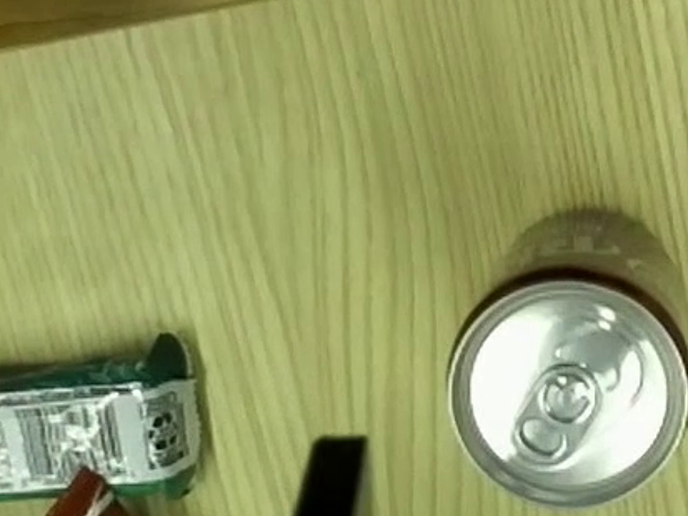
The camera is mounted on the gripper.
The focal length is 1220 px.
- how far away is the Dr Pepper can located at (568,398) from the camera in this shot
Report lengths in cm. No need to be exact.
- Looks like 27 cm.
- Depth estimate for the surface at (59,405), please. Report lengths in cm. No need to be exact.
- 39 cm or so.
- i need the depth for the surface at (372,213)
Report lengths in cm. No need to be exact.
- I'd say 38 cm.
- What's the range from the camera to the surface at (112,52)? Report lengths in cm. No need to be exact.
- Estimated at 39 cm.
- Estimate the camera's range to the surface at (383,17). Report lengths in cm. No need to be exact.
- Estimated at 37 cm.
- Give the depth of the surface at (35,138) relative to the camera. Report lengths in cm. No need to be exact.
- 40 cm from the camera.
